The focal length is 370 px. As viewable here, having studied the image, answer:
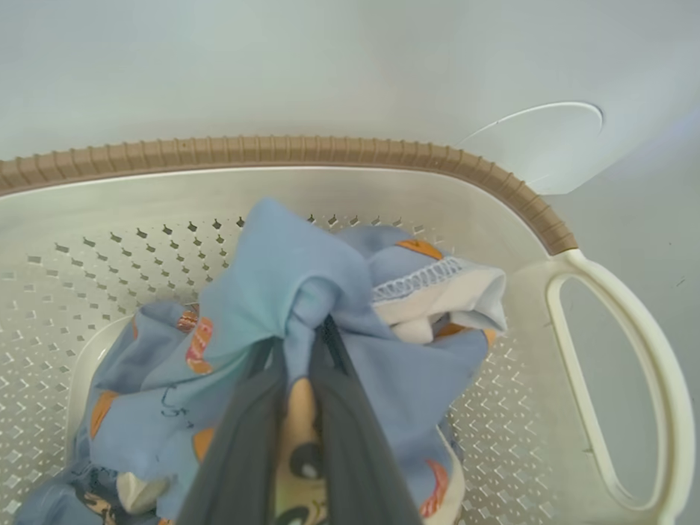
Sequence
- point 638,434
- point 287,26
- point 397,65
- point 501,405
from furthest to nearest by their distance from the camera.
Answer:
point 638,434, point 501,405, point 397,65, point 287,26

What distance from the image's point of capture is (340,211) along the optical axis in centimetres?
17.6

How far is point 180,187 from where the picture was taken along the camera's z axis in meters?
0.14

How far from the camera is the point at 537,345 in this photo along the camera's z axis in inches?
6.70

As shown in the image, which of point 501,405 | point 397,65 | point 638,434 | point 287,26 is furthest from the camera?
point 638,434

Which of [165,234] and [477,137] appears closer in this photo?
[165,234]

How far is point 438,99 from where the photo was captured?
16.8 cm

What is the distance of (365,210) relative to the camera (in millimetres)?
176

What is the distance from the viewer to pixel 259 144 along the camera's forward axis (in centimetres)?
15.0

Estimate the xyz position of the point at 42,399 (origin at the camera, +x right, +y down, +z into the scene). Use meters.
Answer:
(-0.164, 0.075, 0.177)

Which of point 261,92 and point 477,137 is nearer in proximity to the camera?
point 261,92

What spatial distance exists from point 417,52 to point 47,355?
23.1 cm

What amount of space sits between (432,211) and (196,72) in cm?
11.4

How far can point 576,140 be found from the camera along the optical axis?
0.24 m

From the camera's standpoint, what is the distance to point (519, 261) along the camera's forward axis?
0.17m

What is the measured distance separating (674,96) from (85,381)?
377 mm

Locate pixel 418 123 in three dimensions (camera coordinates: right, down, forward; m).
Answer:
(0.033, -0.068, 0.183)

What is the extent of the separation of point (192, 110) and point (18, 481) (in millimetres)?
195

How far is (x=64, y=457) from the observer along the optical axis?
188 millimetres

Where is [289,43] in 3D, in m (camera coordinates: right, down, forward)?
(-0.020, -0.074, 0.120)

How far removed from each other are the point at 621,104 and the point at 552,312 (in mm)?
131

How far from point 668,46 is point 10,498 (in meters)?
0.37

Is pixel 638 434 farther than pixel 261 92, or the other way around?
pixel 638 434
